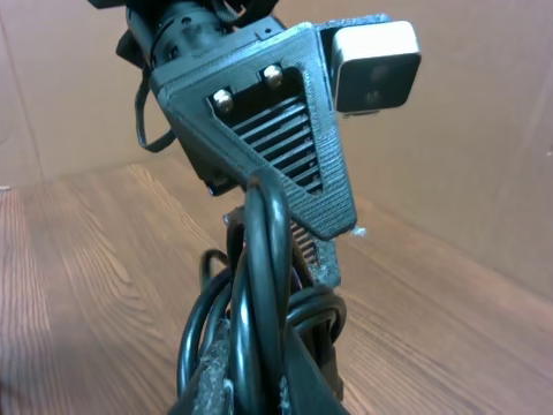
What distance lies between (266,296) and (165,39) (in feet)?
0.58

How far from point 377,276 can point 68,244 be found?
1.796 feet

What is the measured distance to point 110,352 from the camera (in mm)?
474

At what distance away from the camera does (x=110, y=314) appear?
52.9 cm

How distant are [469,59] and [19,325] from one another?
0.80m

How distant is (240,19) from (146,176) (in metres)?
0.76

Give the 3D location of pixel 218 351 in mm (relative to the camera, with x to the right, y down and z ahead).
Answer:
(-11, 28, 73)

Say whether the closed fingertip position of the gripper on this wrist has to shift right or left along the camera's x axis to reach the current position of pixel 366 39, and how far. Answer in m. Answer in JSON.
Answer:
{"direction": "right", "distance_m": 0.048}

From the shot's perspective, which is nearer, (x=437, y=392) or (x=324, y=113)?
(x=324, y=113)

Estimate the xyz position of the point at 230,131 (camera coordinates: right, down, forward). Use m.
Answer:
(-0.017, -0.028, 0.137)

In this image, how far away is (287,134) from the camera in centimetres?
14.1

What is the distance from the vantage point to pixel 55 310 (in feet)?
1.74

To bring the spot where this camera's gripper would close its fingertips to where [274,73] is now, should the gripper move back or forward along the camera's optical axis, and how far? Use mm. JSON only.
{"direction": "forward", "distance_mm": 45}

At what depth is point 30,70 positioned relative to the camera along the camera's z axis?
77.0 centimetres

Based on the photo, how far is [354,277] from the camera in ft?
2.06

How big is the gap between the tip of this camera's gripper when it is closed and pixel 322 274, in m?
0.11

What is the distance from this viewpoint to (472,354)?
501mm

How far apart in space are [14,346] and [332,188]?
0.53 meters

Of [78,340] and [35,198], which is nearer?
[78,340]

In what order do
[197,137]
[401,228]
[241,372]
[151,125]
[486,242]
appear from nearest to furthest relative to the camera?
1. [241,372]
2. [197,137]
3. [486,242]
4. [401,228]
5. [151,125]

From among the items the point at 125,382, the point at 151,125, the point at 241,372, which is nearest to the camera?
the point at 241,372

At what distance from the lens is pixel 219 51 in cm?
14.4

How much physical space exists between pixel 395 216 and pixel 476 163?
0.685 feet

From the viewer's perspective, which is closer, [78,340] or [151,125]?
[78,340]

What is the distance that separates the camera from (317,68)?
5.54 inches

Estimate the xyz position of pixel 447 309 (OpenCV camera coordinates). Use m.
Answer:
(0.261, 0.156, 0.573)

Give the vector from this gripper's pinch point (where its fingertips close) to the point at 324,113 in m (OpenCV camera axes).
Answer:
(0.019, -0.069, 0.044)
